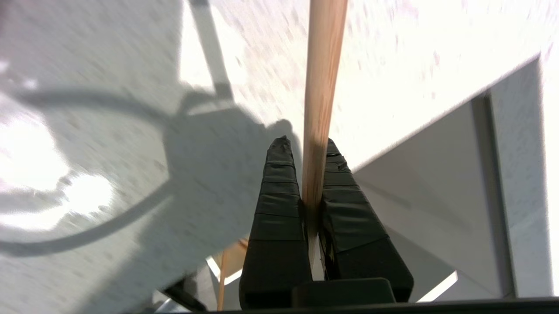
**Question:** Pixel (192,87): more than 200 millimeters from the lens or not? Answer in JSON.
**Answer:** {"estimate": false}

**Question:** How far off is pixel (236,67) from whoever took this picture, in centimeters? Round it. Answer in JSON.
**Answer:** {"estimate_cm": 14}

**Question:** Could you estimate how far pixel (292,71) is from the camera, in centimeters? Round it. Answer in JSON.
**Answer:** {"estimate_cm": 15}

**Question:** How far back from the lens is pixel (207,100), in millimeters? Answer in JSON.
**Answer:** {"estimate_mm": 142}

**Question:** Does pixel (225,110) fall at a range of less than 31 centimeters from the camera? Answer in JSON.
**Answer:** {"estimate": true}

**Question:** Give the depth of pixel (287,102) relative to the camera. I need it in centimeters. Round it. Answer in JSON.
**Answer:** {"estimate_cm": 16}

